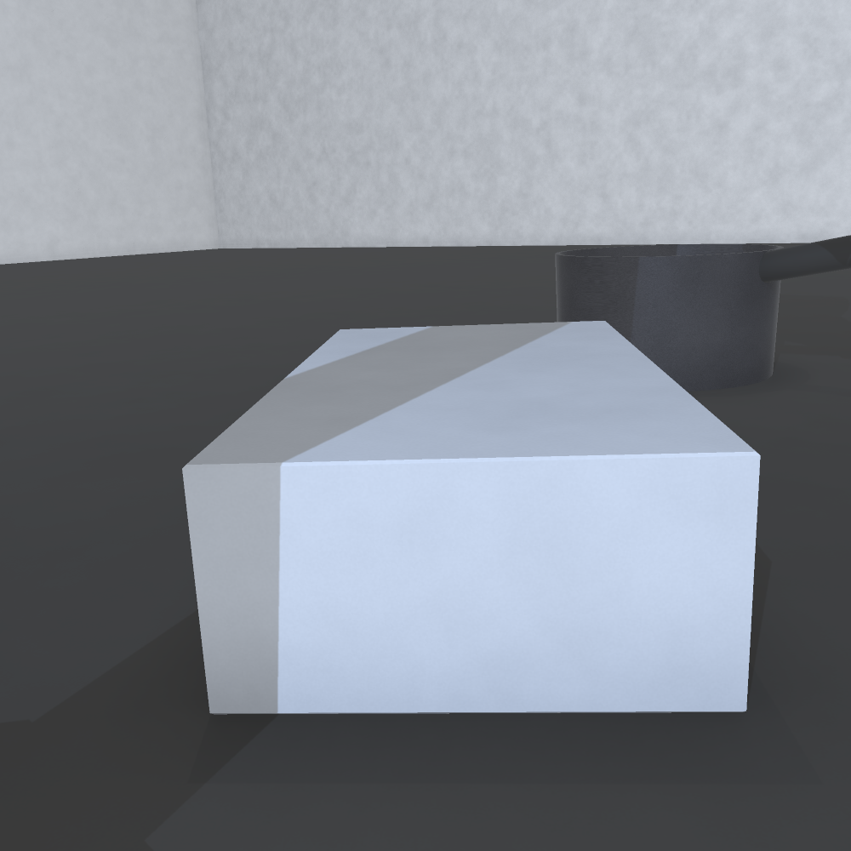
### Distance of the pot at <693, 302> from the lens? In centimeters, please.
59.8

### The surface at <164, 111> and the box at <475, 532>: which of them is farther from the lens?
surface at <164, 111>

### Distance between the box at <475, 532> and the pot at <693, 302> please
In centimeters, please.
43.1

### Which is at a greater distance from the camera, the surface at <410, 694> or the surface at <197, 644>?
surface at <197, 644>

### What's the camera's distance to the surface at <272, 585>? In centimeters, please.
22.6

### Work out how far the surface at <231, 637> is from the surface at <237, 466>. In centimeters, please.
4.8

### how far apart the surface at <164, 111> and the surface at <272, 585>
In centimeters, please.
404.0

